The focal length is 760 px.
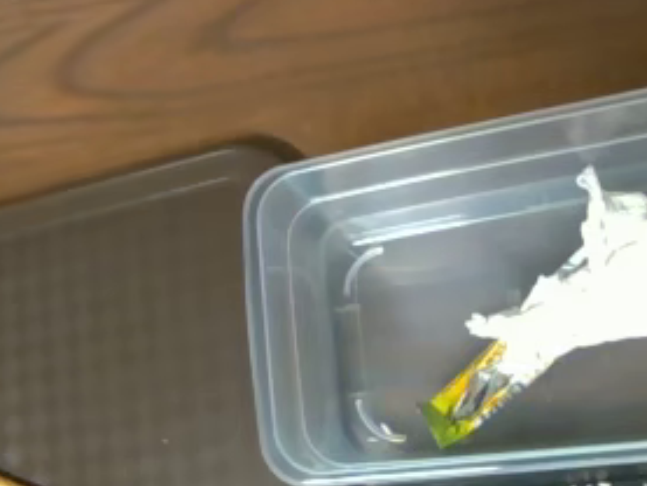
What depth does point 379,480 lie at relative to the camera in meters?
0.286

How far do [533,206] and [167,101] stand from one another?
23.2 centimetres

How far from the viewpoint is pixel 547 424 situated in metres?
0.357

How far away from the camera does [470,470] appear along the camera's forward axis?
0.967 feet

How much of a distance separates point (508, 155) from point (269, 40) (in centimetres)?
18.5

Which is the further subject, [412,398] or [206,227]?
[206,227]

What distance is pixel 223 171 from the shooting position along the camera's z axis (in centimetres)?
44.2

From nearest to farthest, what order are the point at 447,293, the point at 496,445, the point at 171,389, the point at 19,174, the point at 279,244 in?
the point at 279,244 < the point at 496,445 < the point at 447,293 < the point at 171,389 < the point at 19,174

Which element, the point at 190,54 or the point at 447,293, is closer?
the point at 447,293

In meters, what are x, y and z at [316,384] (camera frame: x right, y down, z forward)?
(-0.003, 0.063, 0.338)

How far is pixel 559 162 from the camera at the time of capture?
35.3 centimetres

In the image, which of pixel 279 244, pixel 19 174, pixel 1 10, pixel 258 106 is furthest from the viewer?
pixel 1 10

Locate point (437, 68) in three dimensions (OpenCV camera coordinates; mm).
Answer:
(63, -96, 426)

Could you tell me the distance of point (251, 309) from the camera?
310 mm

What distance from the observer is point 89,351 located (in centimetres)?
44.1

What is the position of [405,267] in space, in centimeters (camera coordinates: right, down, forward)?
(4.2, 1.3, 39.4)

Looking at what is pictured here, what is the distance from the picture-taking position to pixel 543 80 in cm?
40.7

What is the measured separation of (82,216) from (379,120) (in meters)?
0.190

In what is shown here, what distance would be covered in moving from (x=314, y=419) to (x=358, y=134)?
17.6cm

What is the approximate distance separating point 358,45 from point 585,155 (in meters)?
0.156

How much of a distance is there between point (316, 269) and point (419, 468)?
120 millimetres

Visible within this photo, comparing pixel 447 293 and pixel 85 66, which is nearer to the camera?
pixel 447 293

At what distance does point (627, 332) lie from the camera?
322mm
